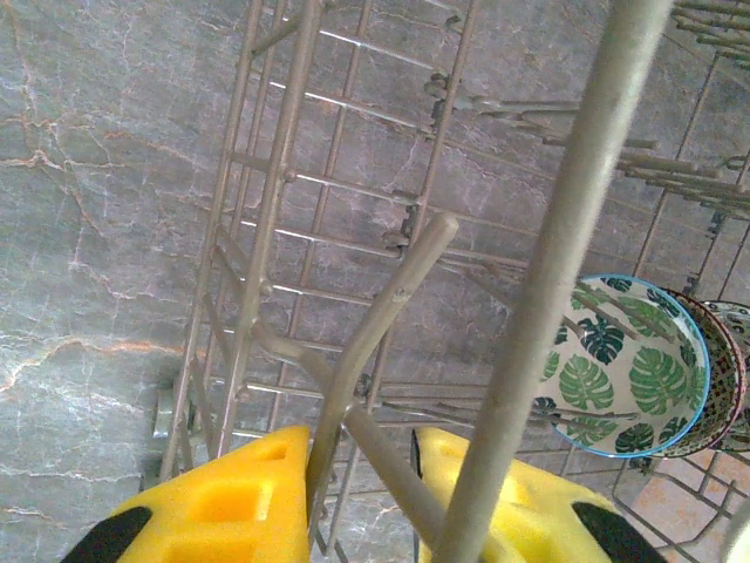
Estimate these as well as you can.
Q: gripper to the dark-patterned bowl near (717, 374): go left or go right?
A: Right.
Q: Looking at this photo, what's the depth of the dark-patterned bowl near (717, 374)? Answer in metres.
A: Roughly 0.288 m.
